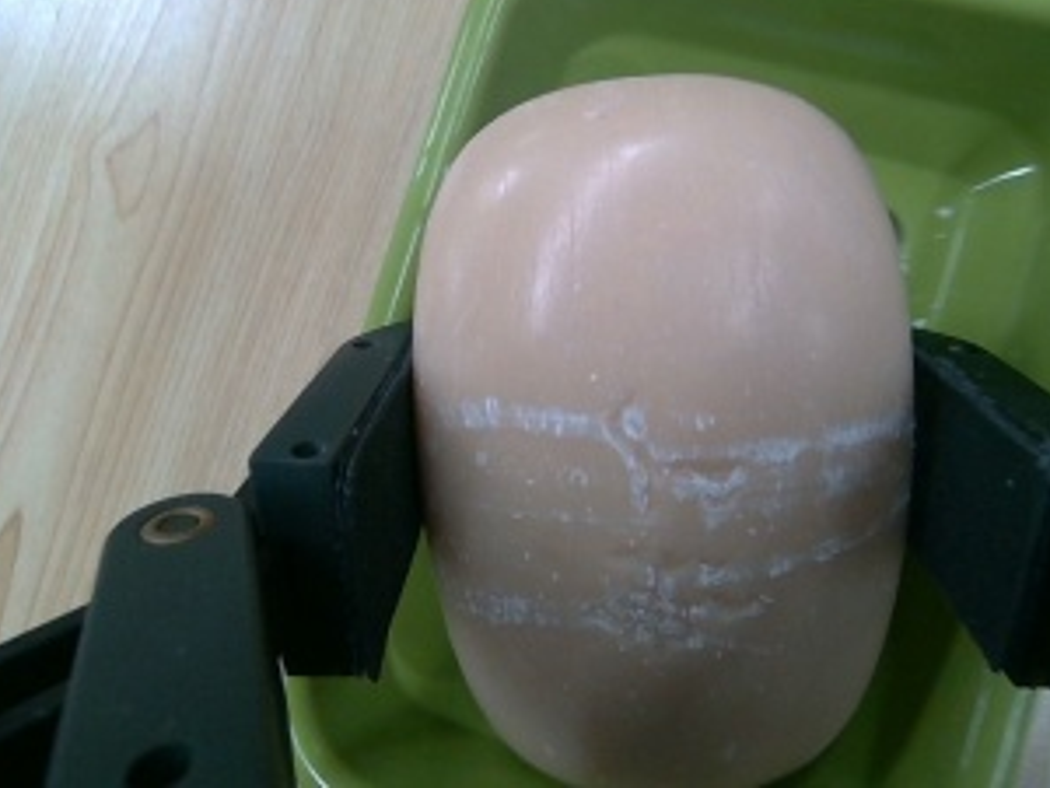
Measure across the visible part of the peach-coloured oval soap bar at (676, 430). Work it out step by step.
Actual size ≈ 4.9 cm
Edge pixels: (421, 430), (908, 430)
Size in the image = 908 − 421 = 487 px
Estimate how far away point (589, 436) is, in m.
0.068
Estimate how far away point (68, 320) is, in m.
0.154
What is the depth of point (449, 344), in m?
0.073
